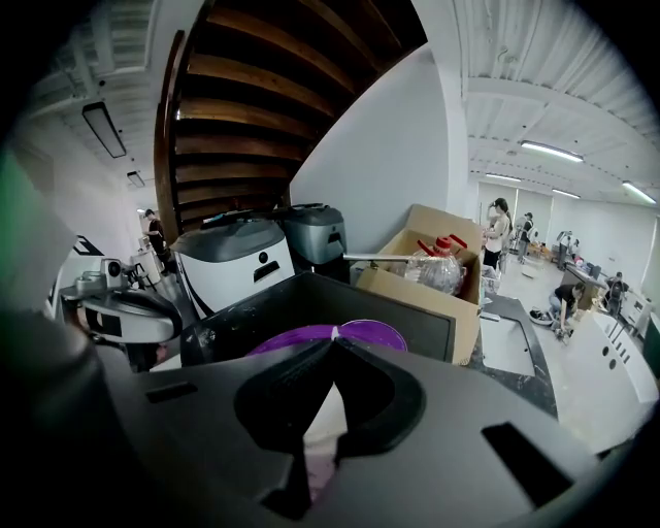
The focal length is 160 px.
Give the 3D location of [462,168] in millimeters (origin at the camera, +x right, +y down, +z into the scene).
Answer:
(1238, -903, 1114)

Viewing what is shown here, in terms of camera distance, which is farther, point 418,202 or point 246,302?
point 418,202

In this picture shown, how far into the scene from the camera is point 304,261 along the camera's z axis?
1.177 metres

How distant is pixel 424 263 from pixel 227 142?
5.089 feet

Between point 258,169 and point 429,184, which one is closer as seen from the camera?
point 429,184

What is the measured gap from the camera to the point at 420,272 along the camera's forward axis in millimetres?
656

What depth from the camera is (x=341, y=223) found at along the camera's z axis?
51.10 inches

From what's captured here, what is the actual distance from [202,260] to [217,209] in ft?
4.592

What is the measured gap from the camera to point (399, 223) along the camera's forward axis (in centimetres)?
124.2

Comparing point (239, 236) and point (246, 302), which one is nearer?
point (246, 302)

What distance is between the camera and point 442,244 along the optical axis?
0.546 m

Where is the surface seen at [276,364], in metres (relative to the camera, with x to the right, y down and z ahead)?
(-0.027, 0.048, 0.063)

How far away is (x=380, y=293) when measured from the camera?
63.2 cm

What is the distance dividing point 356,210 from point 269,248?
3.214ft

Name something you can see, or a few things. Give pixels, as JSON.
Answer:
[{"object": "white scoop", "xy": [322, 418]}]

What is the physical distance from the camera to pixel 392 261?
753 mm

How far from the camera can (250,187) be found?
1.523m

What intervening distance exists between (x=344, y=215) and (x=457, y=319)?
128.6 cm
